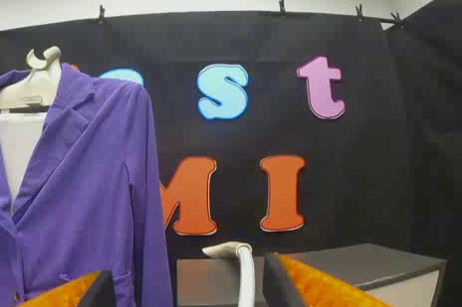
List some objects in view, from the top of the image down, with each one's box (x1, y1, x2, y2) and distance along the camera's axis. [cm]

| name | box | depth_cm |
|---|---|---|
| pink letter | [297, 57, 346, 119] | 126.7 |
| blue letter | [197, 65, 248, 119] | 126.9 |
| orange letter | [260, 155, 306, 231] | 118.2 |
| orange letter | [160, 156, 217, 235] | 117.9 |

